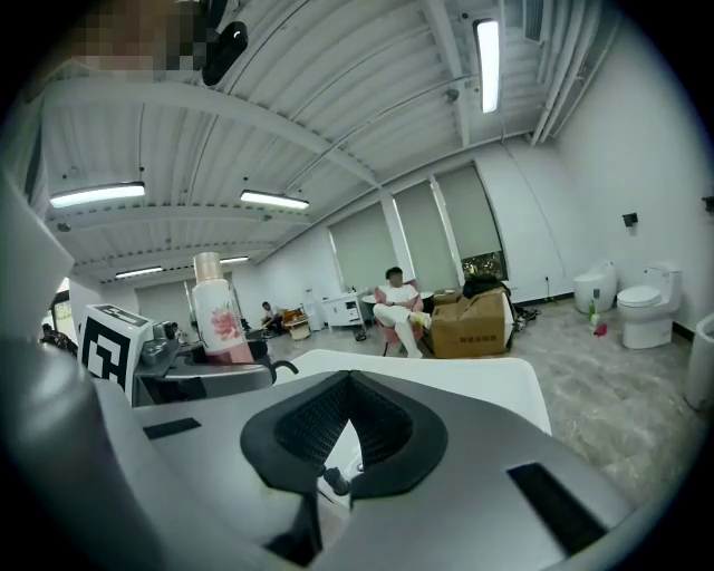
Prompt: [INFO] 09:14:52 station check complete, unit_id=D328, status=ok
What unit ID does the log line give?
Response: The unit ID is D328.

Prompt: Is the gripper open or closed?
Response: The gripper looks open, with a gap between its two black jaws.

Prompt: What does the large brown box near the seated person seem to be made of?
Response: It seems to be made of cardboard.

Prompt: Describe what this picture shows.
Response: A fisheye view over a grey and black gripper shows a bright, white-walled room with people sitting in the background, a pink and white bottle close by, a large brown box, and toilets along the right-hand wall.

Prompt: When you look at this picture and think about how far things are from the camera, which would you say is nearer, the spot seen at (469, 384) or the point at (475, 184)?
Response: Should be the spot seen at (469, 384).

